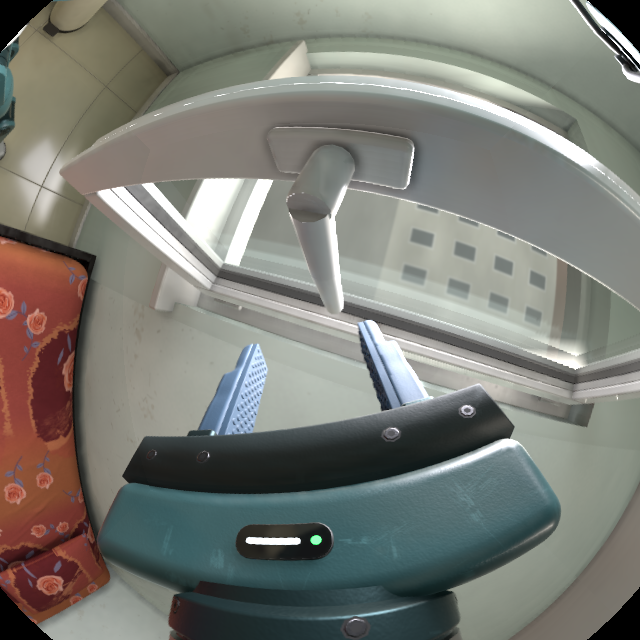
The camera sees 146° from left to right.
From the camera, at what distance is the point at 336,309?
0.194m

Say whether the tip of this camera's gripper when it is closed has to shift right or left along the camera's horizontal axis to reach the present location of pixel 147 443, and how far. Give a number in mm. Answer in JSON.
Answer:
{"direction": "left", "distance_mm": 52}

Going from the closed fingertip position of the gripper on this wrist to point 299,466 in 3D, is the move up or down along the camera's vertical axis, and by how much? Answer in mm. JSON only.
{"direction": "down", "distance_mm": 17}

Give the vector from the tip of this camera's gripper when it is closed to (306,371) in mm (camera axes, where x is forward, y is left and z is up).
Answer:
(316, 20, -81)

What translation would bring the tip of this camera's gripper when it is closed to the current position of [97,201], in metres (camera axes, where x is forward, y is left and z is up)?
(0.080, 0.314, 0.187)

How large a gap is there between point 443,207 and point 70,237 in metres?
1.510

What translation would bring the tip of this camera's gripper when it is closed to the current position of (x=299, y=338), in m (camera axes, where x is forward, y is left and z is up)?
(0.413, 0.041, -0.025)

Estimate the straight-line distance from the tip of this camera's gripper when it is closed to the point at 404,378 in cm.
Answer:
7.2

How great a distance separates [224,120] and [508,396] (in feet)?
2.178

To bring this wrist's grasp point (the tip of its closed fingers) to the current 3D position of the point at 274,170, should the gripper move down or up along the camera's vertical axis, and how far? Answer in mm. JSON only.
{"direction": "up", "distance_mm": 106}

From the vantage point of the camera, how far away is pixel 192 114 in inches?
3.75

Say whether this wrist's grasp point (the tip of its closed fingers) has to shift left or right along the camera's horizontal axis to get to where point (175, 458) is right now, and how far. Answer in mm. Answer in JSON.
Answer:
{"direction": "left", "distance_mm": 36}

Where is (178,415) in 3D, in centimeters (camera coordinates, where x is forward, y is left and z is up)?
(52.4, 35.1, -23.7)

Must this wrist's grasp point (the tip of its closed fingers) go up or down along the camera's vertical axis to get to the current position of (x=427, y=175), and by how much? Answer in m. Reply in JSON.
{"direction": "up", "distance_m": 0.086}

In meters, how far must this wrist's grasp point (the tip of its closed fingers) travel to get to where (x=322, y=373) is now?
0.321

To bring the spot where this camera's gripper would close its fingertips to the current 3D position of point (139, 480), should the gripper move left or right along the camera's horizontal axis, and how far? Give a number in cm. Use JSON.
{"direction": "left", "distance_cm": 4.6}

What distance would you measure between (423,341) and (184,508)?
0.453m

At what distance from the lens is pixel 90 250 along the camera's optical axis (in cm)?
70.3

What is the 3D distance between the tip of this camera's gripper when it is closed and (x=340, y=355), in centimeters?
39.9

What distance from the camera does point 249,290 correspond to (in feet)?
1.700
